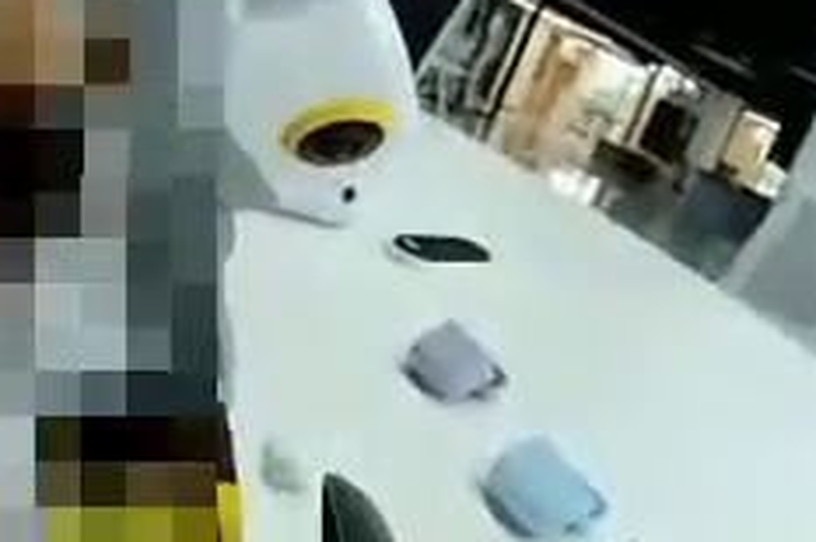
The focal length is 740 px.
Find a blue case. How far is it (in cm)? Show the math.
Location: (544, 487)
Edges: (511, 529), (575, 465)
Size in the image = sqrt((575 - 511)**2 + (529 - 465)**2) = 91 px
Real size ~ 4.3 cm
Distance from the camera = focal length * real size / size in the image = 740 * 4.3 / 91 = 35.0 cm
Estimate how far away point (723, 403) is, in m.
0.631
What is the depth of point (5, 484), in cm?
22.9
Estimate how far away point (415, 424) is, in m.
0.390
